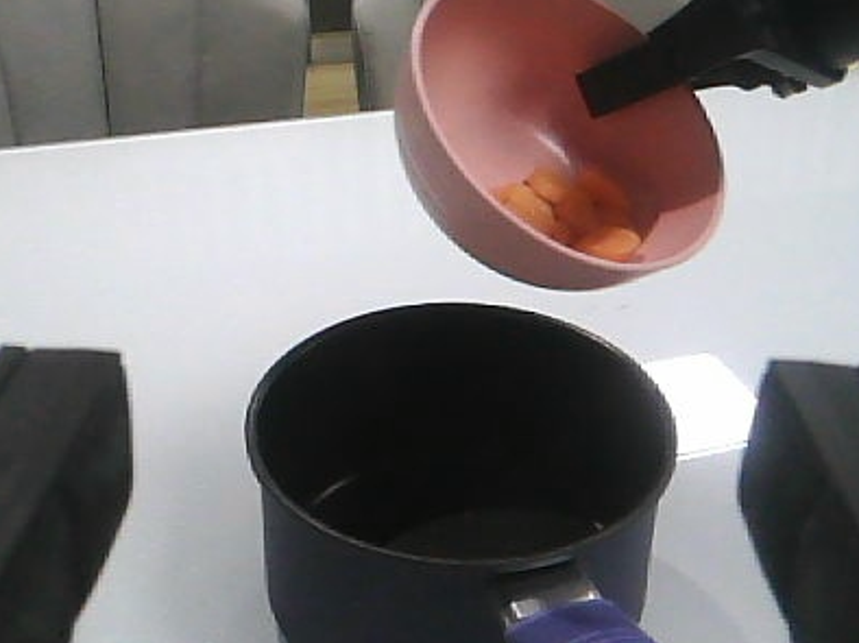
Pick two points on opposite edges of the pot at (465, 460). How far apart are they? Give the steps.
Physical size ~ 14.8 cm
Edge pixels: (266, 568), (655, 514)
Apparent size = sqrt((655 - 266)**2 + (568 - 514)**2) = 393 px
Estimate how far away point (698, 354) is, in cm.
62.8
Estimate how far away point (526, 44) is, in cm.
43.0
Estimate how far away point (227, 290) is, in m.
0.689
